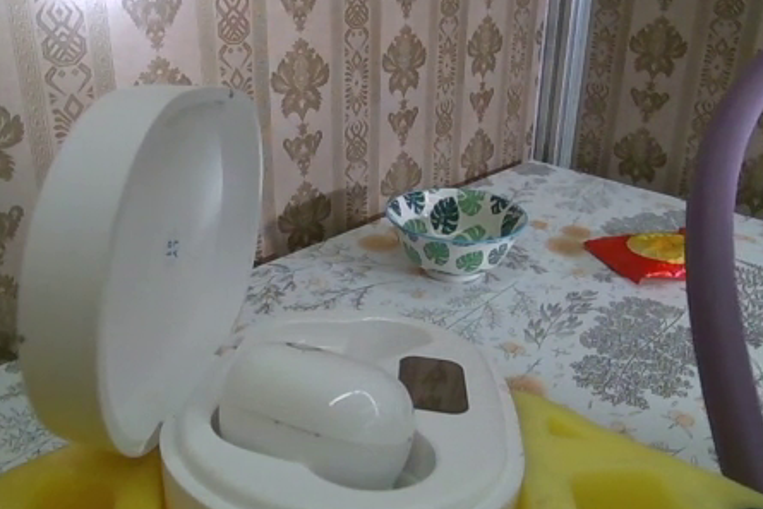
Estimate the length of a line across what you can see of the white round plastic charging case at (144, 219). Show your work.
Actual span ~ 3.5 cm
Edges: (109, 450), (164, 88)
Span in the image = sqrt((164 - 109)**2 + (450 - 88)**2) = 366 px
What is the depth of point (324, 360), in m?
0.07
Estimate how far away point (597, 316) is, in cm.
52.9
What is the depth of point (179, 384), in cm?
8.1
